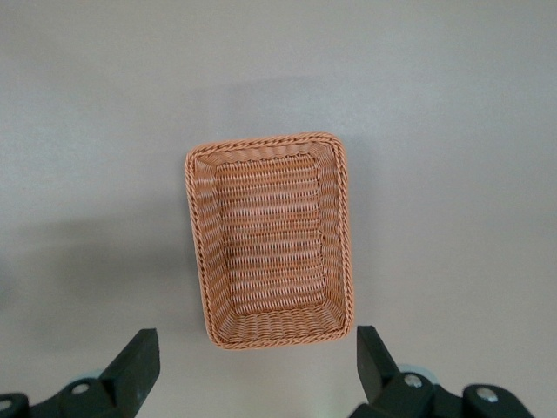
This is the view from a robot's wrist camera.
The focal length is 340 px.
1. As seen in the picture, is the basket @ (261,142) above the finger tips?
yes
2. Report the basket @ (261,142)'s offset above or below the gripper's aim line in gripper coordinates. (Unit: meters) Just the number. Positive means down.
-0.121
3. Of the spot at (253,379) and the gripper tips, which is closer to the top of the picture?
the gripper tips
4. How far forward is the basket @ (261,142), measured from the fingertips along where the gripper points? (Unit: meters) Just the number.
0.360
